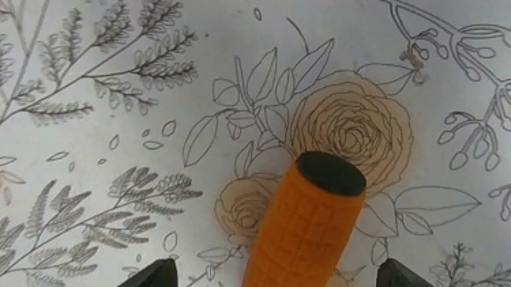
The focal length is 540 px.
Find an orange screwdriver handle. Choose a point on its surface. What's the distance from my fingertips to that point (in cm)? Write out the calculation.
Where the fingertips would meet: at (274, 272), depth ≈ 14.9 cm
Orange screwdriver handle: at (310, 219), depth ≈ 14.8 cm
Forward = object depth - fingertip depth = 14.8 - 14.9 = -0.1 cm
Right of the fingertips ≈ 1.0 cm
Down from the fingertips ≈ -1.5 cm
Straight-line distance = √(forward² + right² + down²) = √((-0.1)² + 1.0² + (-1.5)²) = 1.8 cm
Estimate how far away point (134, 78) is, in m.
0.17
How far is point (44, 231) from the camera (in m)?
0.20
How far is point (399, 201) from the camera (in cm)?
17.1
